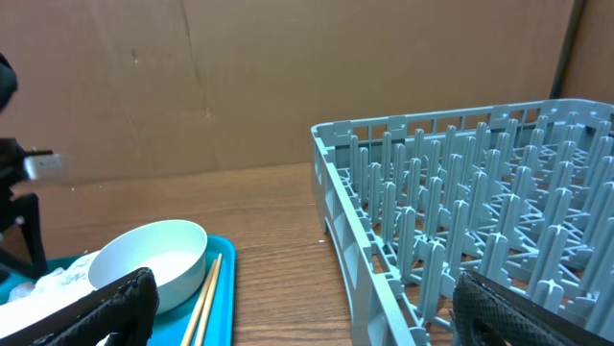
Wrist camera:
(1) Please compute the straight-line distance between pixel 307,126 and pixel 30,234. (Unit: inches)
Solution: 17.1
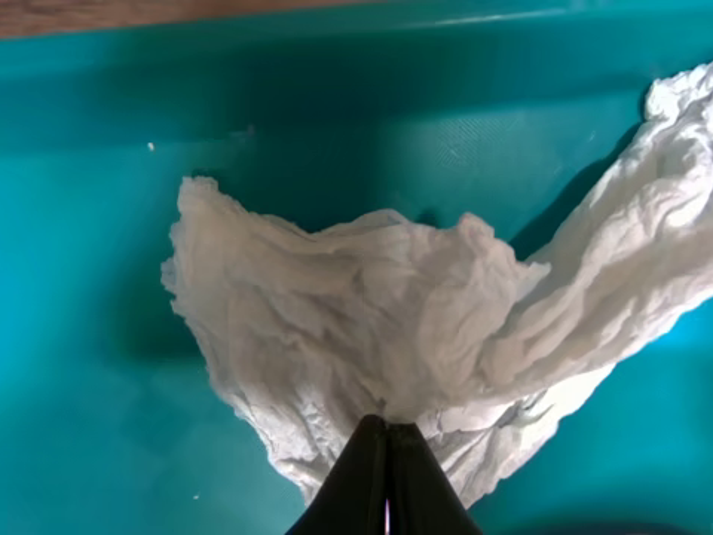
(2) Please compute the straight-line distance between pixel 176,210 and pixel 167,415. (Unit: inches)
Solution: 1.7
